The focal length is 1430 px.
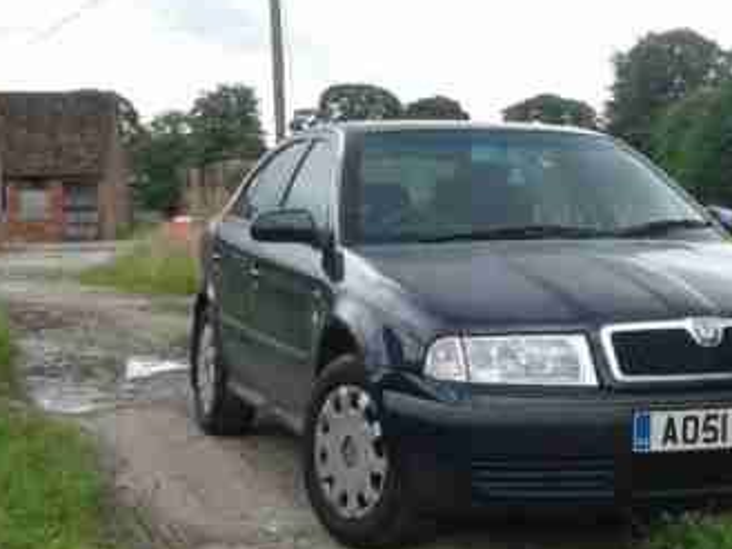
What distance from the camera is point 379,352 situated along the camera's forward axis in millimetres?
4921

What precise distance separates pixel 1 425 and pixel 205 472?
35.9 inches

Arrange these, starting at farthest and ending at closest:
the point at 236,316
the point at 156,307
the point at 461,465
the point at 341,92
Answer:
the point at 341,92
the point at 156,307
the point at 236,316
the point at 461,465

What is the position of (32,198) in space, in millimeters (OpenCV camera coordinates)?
(-12778, -2892, 56748)

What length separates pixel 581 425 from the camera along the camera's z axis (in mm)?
4465

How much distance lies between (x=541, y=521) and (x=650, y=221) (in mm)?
1440

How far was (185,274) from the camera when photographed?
19.4m

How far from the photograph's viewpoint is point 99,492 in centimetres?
567

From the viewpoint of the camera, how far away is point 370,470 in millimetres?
4947

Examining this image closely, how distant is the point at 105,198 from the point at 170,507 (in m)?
51.9

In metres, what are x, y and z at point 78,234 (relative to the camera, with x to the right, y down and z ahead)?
(-11.08, -1.54, 57.03)

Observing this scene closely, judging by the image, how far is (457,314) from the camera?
4717mm

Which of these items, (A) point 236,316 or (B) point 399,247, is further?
(A) point 236,316

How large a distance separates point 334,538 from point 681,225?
2072mm

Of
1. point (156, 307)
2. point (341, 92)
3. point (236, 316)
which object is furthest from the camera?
point (341, 92)

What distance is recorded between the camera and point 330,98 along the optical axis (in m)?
68.1

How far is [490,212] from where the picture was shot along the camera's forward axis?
5.83m

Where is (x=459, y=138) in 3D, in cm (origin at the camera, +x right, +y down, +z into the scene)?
(41, -59, 622)

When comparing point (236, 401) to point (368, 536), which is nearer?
point (368, 536)

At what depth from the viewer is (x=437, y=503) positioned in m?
4.65

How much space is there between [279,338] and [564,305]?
185cm

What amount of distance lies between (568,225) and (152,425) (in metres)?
2.97
